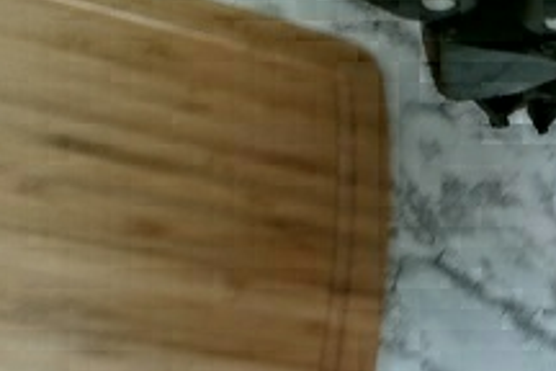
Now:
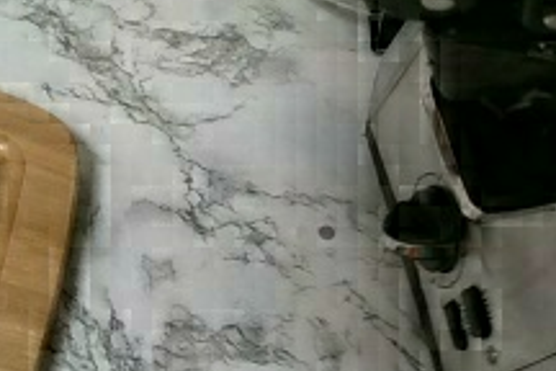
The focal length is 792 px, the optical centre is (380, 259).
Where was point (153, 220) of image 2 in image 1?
[420, 114]
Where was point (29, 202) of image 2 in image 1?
[358, 108]
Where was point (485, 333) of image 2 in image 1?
out of view
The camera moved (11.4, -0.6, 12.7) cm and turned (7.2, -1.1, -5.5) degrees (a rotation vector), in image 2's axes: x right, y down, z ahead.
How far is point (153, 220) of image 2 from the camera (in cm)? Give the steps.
Same point in image 1: (420, 114)
Lens distortion: small
Without the rotation = (420, 114) rotated by (-7.2, 1.1, 5.5) degrees = (443, 220)
Parallax in x = 443 − 153 = 290 px
Pixels from centre = 443 − 380 = 63 px
Depth = (focal length × move right − pixels from centre × move ahead) ÷ parallax = (792 × 11.4 − 63 × 12.7) ÷ 290 = (9028.8 − 800.1) ÷ 290 = 8228.7 ÷ 290 = 28.4 cm
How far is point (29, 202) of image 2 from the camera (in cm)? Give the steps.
Same point in image 1: (358, 108)
Lens distortion: small
Without the rotation = (358, 108) rotated by (-7.2, 1.1, 5.5) degrees = (383, 208)
Parallax in x = 383 − 29 = 354 px
Pixels from centre = 383 − 380 = 3 px
Depth = (focal length × move right − pixels from centre × move ahead) ÷ parallax = (792 × 11.4 − 3 × 12.7) ÷ 354 = (9028.8 − 38.1) ÷ 354 = 8990.7 ÷ 354 = 25.4 cm
